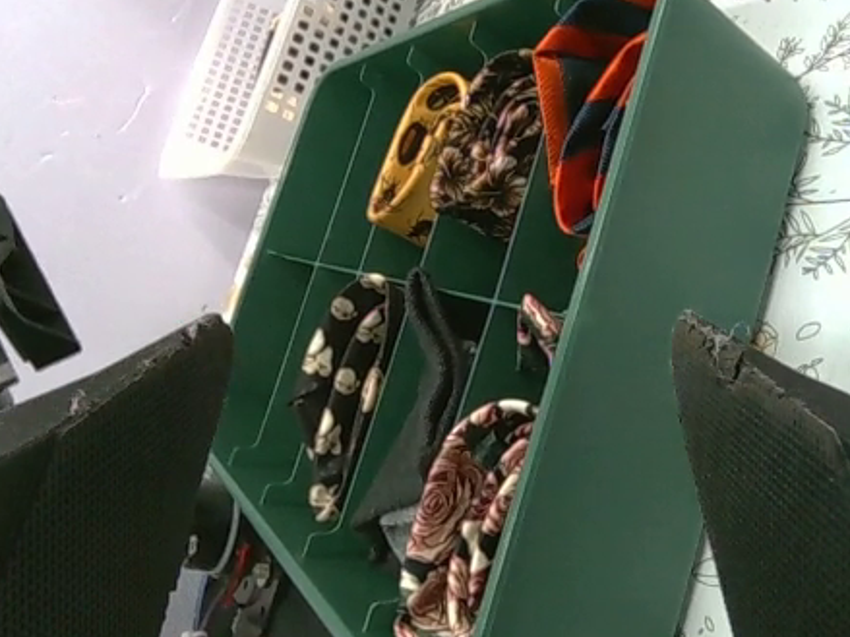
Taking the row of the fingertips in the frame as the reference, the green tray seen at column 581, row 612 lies below it.
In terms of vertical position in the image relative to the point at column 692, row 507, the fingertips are further up.
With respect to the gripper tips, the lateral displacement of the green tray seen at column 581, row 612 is 3.6 cm to the right.
